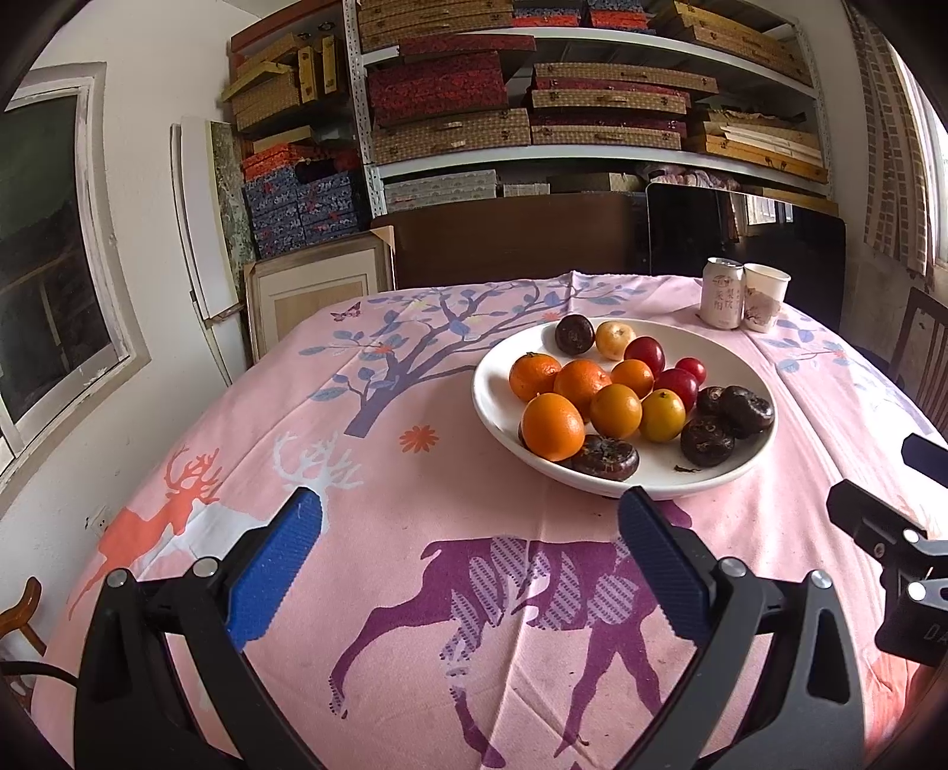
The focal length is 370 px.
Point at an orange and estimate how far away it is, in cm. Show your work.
Position in the image: (551, 423)
Edges: (524, 413), (583, 442)
Span in the image = √((583 - 524)² + (442 - 413)²) = 66 px
Real span ≈ 3.9 cm
Depth = focal length · real span / span in the image = 370 · 3.9 / 66 = 21.9 cm
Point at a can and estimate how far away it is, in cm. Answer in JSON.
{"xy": [722, 295], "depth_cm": 38.5}
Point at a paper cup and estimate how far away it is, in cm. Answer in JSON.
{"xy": [765, 284], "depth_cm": 34.5}
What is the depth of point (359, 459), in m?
0.28
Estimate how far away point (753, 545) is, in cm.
15.6
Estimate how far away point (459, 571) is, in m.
0.19
